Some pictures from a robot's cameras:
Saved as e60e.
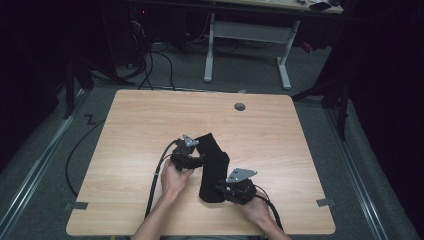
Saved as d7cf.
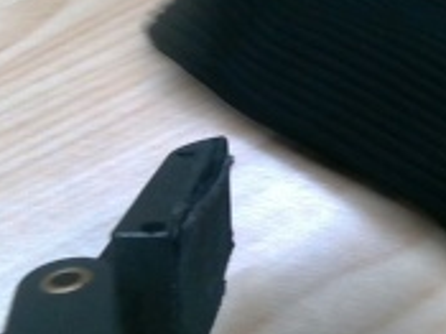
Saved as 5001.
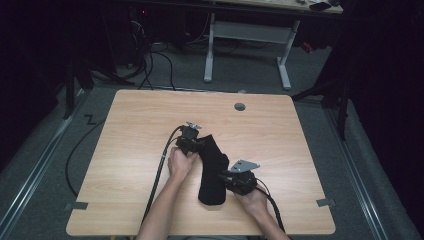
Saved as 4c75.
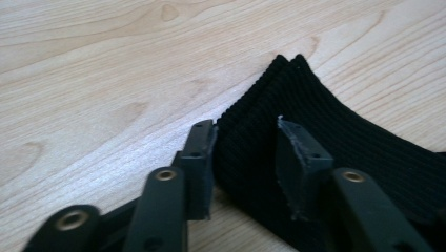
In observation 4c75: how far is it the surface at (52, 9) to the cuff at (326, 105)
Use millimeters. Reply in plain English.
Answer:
Best guess: 171 mm.
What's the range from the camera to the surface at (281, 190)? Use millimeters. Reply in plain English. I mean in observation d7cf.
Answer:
Somewhere near 133 mm.
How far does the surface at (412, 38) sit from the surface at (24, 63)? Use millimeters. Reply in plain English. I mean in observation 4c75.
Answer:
245 mm or so.
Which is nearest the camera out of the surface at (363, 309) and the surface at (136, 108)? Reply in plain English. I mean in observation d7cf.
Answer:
The surface at (363, 309) is closest.
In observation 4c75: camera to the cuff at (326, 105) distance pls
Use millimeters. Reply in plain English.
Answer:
Somewhere near 110 mm.
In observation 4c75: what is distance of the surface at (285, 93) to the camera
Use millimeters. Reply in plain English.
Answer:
Approximately 106 mm.
